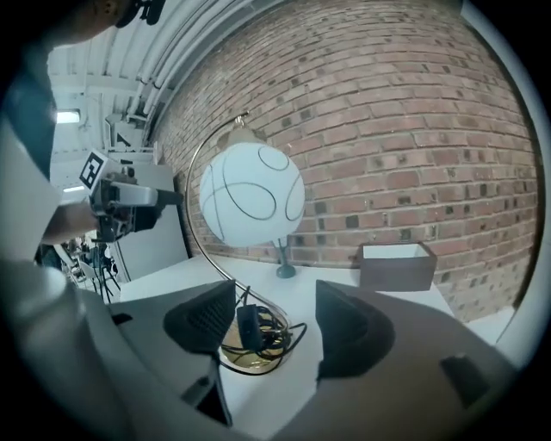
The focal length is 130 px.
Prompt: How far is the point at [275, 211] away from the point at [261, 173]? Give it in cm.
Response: Roughly 3.5 centimetres

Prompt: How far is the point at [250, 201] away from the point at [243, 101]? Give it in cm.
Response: Roughly 70.7 centimetres

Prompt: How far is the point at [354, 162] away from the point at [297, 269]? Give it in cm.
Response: Roughly 43.2 centimetres

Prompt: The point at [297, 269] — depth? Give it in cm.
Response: Roughly 49.0 centimetres

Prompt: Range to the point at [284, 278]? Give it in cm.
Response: Roughly 44.1 centimetres

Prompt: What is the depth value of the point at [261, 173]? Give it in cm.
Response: Roughly 10.8 centimetres

